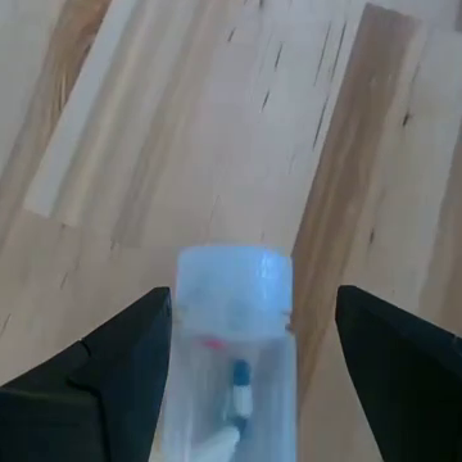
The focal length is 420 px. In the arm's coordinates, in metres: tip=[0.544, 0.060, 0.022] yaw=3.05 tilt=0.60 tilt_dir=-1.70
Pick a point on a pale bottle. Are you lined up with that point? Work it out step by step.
Pale bottle: pixel (232, 336)
Going straight down, the gripper lands at: (261, 302)
Offset right in the image: about -0.007 m
Offset up in the image: about -0.009 m
Image right, in the arm's axes = (cos(yaw), sin(yaw)) = (cos(3.05), sin(3.05)) = (-0.996, 0.091)
Image up, in the arm's axes = (-sin(yaw), cos(yaw)) = (-0.091, -0.996)
Move = offset right * image right + offset up * image up = -0.007 * (-0.996, 0.091) + (-0.009) * (-0.091, -0.996) = (0.008, 0.008) m
Goal = tip + move = (0.544, 0.060) + (0.008, 0.008) = (0.552, 0.068) m
Distance to move = sqrt(0.008^2 + 0.008^2) = 0.011 m
Lined up (within 0.02 m)? 0.011 < 0.02, so yes
